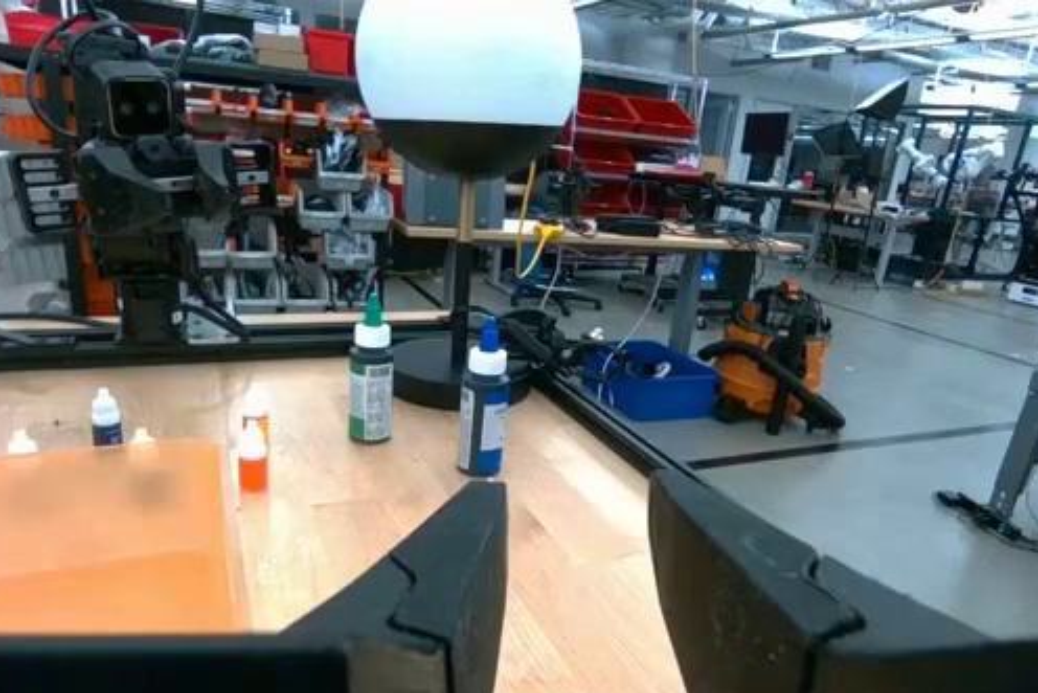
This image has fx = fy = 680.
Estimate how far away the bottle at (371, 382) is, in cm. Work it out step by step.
True span ≈ 11.7 cm
Opposite edges: (371, 296), (371, 442)
Apparent span = 442 − 296 = 146 px
Depth = focal length × true span ÷ apparent span = 680 × 11.7 ÷ 146 = 54.5 cm
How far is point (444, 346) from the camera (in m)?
0.727
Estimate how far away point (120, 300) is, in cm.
66.3
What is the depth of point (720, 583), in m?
0.077
